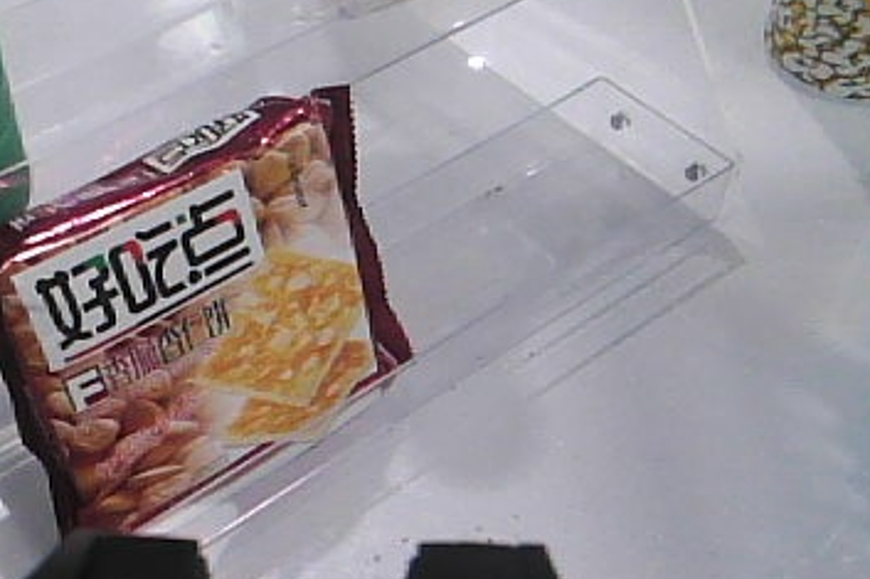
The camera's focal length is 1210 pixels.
<question>If this photo were printed on thin paper and viewed from the back against a light, which side would the maroon-edged snack bag located at (x=181, y=321) be on, left or right?</question>
<answer>right</answer>
<question>Which way must the camera pan, left or right, for the maroon-edged snack bag located at (x=181, y=321) to arrive at the middle of the frame?</question>
<answer>left</answer>
